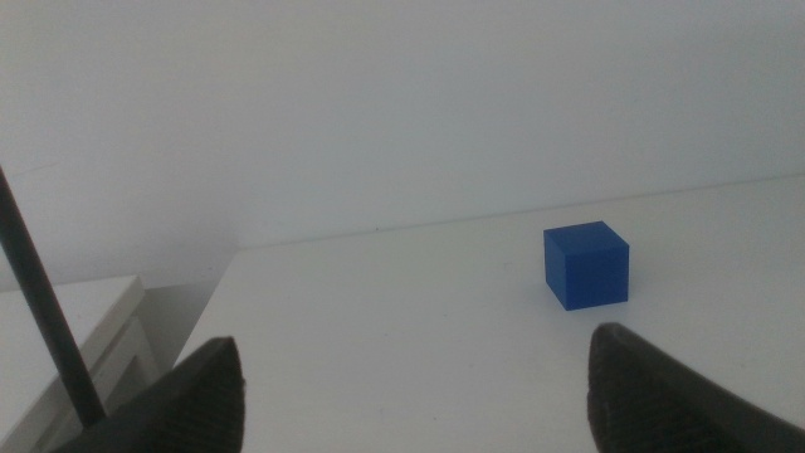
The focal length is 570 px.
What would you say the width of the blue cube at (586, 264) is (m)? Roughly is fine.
~0.07 m
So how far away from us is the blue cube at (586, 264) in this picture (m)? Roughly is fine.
~0.42 m
